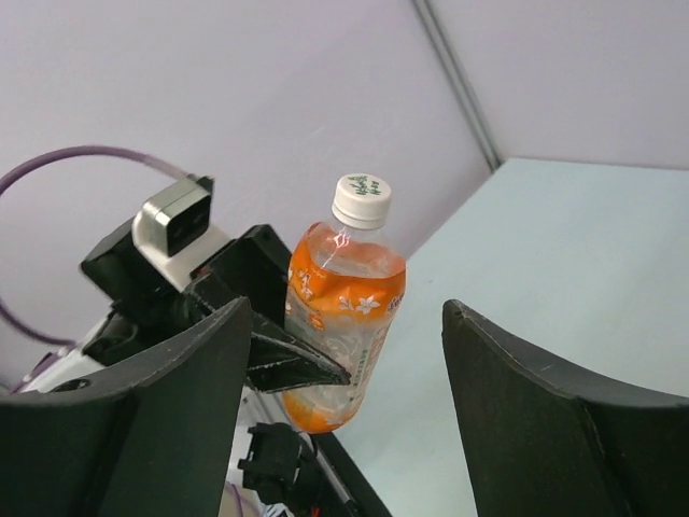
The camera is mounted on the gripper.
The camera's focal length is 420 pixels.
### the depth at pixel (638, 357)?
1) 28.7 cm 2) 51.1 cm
2)

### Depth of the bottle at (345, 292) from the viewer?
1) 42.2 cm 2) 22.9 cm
2)

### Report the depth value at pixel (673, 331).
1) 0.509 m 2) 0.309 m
1)

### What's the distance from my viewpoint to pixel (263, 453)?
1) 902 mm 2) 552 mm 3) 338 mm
2)

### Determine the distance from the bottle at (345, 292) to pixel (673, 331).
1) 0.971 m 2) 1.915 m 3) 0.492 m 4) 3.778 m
3)

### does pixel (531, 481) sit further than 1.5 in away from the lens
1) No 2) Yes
2)

